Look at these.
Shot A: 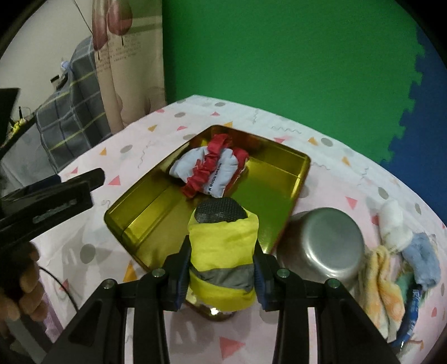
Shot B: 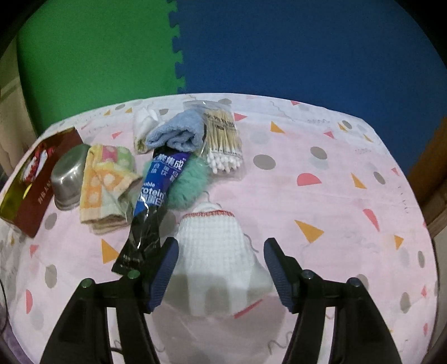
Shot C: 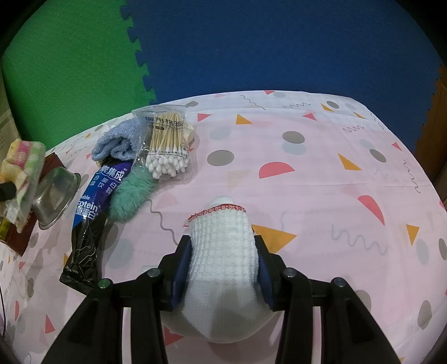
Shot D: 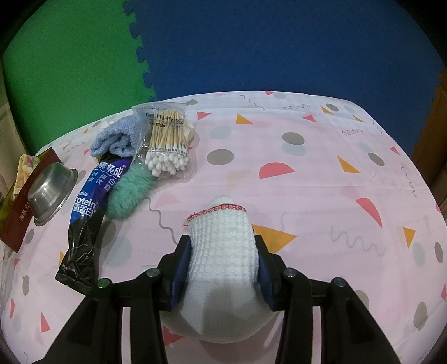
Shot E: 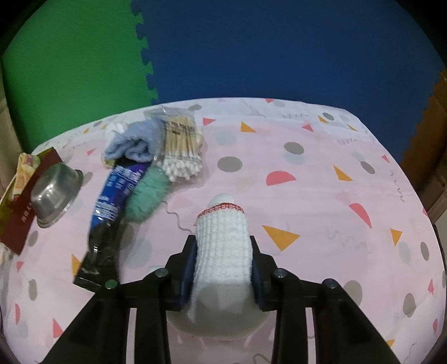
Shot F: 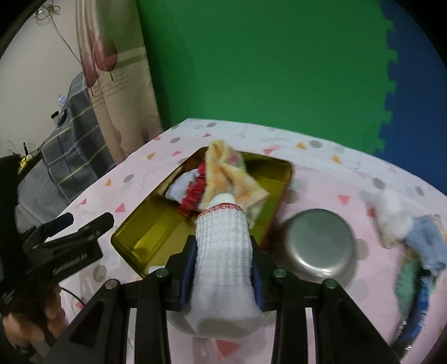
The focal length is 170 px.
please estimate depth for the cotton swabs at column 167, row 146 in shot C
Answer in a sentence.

The estimated depth of the cotton swabs at column 167, row 146 in shot C from the camera is 6.7 in.

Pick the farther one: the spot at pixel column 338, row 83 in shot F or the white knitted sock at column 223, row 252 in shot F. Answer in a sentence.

Seen from the camera, of the spot at pixel column 338, row 83 in shot F and the white knitted sock at column 223, row 252 in shot F the further one is the spot at pixel column 338, row 83 in shot F.

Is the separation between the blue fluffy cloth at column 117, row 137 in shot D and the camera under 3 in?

No.

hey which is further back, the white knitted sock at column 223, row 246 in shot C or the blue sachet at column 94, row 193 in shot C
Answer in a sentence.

Comparing the blue sachet at column 94, row 193 in shot C and the white knitted sock at column 223, row 246 in shot C, the more distant object is the blue sachet.

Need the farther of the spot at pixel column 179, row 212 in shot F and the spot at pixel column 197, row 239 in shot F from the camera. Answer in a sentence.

Comparing the spot at pixel column 197, row 239 in shot F and the spot at pixel column 179, row 212 in shot F, the more distant object is the spot at pixel column 179, row 212 in shot F.

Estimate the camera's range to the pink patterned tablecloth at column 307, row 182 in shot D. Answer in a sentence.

In camera coordinates, the pink patterned tablecloth at column 307, row 182 in shot D has a depth of 6.3 in.

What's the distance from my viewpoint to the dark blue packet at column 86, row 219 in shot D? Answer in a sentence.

Along the camera's viewing axis, the dark blue packet at column 86, row 219 in shot D is 4.2 in out.

